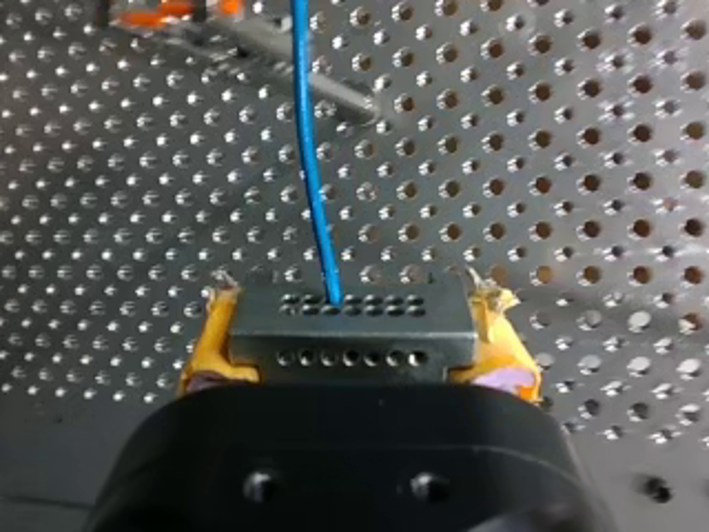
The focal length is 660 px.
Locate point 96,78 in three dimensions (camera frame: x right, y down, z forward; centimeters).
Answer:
(-13.8, -10.0, 35.5)

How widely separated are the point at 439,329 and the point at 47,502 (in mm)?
371

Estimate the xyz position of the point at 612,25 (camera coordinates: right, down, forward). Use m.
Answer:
(0.107, -0.100, 0.279)

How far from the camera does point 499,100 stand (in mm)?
299

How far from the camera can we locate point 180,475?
0.244 ft

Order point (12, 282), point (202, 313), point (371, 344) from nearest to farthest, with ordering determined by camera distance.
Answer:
point (371, 344), point (202, 313), point (12, 282)

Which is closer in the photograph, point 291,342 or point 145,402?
point 291,342

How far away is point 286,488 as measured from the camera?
7.3 cm

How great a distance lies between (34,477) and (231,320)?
0.347m

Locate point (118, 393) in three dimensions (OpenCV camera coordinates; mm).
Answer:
(-134, 72, 374)

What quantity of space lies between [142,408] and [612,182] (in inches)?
10.62

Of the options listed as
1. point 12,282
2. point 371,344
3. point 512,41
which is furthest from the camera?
point 12,282

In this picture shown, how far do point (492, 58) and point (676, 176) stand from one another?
9.2 cm

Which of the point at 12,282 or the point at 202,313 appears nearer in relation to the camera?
the point at 202,313

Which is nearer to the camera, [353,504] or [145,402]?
[353,504]

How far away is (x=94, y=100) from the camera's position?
357 mm

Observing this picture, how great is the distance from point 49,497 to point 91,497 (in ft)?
0.102

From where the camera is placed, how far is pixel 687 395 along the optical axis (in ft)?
0.936

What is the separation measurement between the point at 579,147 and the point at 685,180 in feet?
0.147

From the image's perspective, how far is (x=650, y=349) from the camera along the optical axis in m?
0.288

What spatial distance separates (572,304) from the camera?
0.970 ft

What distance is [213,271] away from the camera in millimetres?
347

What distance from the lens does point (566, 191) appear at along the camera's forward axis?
0.291 meters
